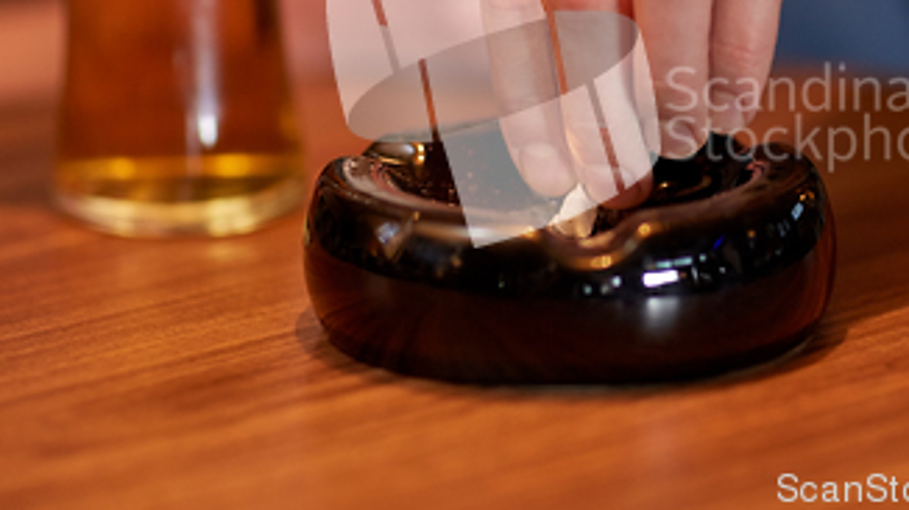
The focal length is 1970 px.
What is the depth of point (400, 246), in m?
0.50
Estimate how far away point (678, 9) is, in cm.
50.7
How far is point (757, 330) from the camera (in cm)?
50.5
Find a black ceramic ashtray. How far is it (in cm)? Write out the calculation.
Position in the image: (561, 285)
Edge pixels: (310, 274), (829, 268)
Size in the image = √((829 - 310)² + (274 - 268)²) = 519 px
Actual size ≈ 13.2 cm
Depth = focal length × actual size / size in the image = 1970 × 13.2 / 519 = 50.1 cm
